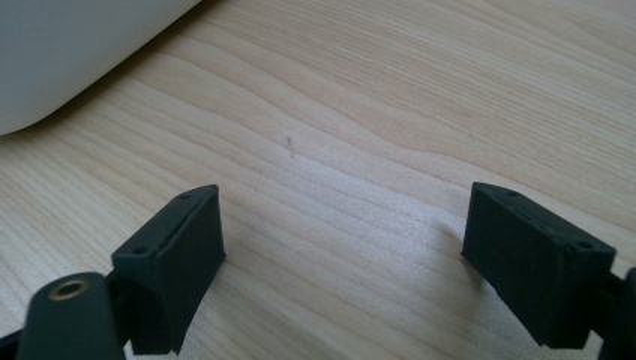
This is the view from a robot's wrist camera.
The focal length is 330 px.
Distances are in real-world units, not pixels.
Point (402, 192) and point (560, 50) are 11 cm apart.
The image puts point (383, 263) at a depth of 10 cm.
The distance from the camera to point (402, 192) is 12 cm.
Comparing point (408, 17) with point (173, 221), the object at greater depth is point (408, 17).
